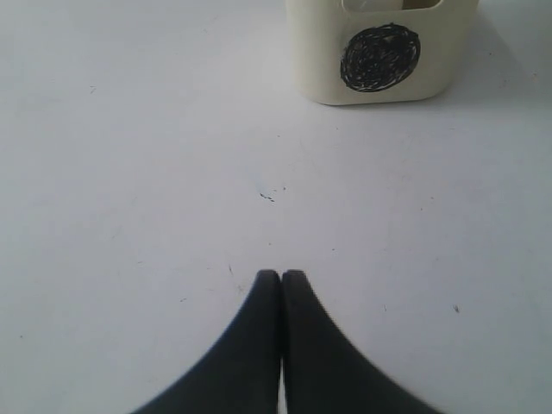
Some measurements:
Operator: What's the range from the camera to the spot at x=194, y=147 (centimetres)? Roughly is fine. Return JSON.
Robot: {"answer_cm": 37}
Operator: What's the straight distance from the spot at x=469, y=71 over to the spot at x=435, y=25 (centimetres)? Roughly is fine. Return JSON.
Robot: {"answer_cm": 13}
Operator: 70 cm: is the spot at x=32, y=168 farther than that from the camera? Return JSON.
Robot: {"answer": false}
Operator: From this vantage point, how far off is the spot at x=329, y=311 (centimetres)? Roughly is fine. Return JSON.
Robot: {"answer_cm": 25}
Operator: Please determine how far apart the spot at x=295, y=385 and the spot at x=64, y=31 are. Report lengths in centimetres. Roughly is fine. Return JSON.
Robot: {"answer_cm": 63}
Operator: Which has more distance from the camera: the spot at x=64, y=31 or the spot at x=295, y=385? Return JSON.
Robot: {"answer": "spot at x=64, y=31"}
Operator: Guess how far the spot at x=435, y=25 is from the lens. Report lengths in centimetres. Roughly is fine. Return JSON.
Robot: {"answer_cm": 33}
